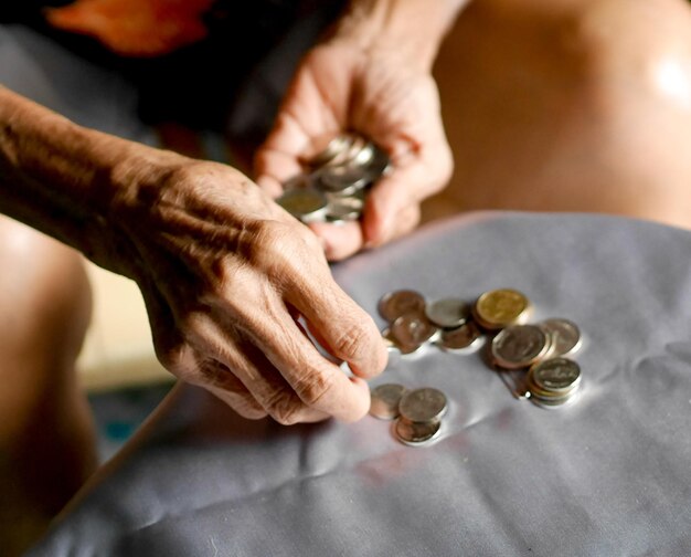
The silver coin at pixel x=519, y=346: how wide? In cm, please.
2.4
Can you estimate how far the silver coin at pixel x=519, y=346 is from the single coin at pixel x=501, y=308? In cm, please.
2.6
How far does the single coin at pixel x=501, y=308 extend at its longest? In cm, please.
2.5
